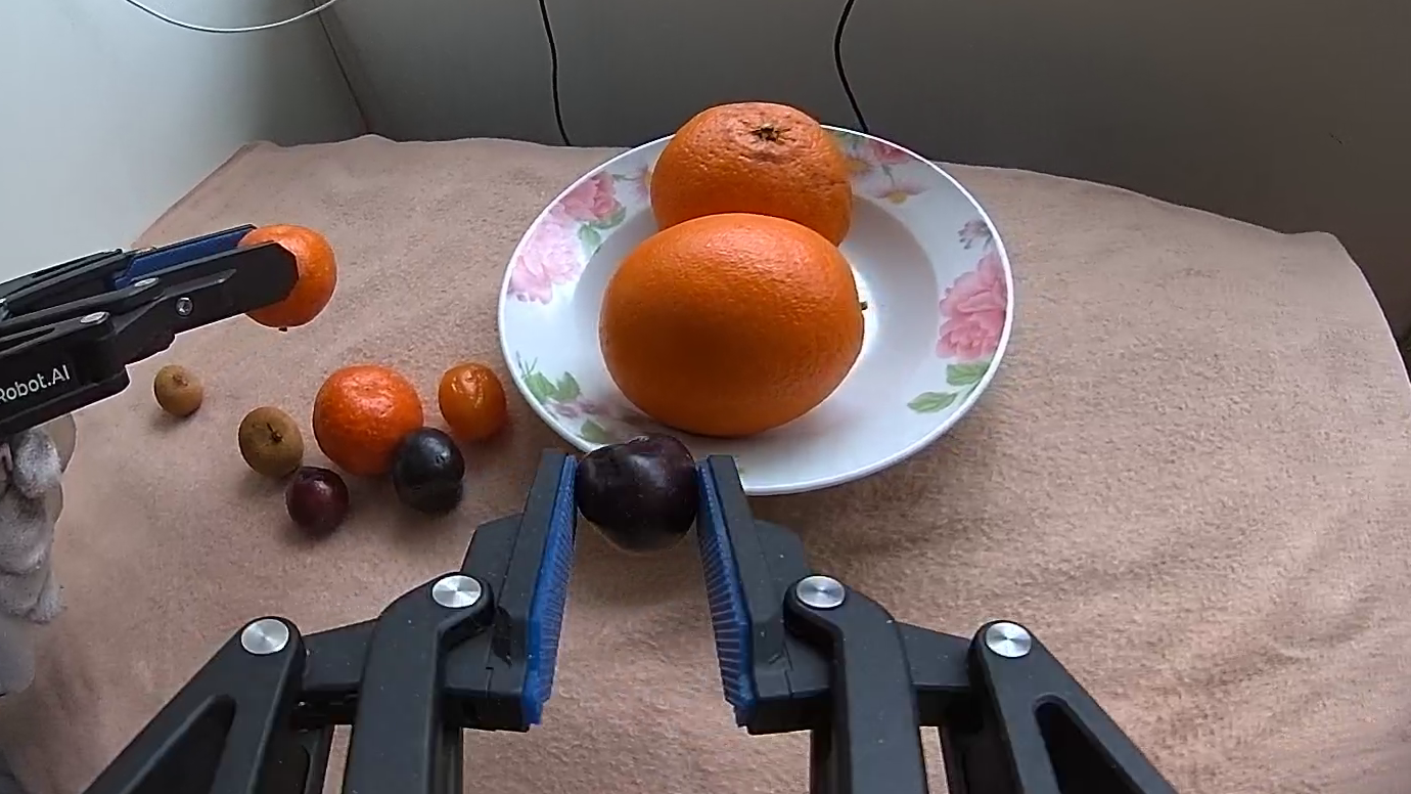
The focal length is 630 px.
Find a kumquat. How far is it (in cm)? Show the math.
Pixel: (472, 399)
Edge pixels: (459, 363), (485, 442)
Span in pixels = √((485 - 459)² + (442 - 363)²) = 83 px
Physical span ≈ 2.9 cm
Depth = focal length × physical span / span in pixels = 630 × 2.9 / 83 = 22.0 cm
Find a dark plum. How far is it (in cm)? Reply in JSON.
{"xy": [636, 491], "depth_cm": 10.9}
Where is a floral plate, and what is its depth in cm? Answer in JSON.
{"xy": [943, 384], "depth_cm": 16.5}
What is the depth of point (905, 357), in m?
0.188
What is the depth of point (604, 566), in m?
0.173
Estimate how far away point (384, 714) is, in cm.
5.4
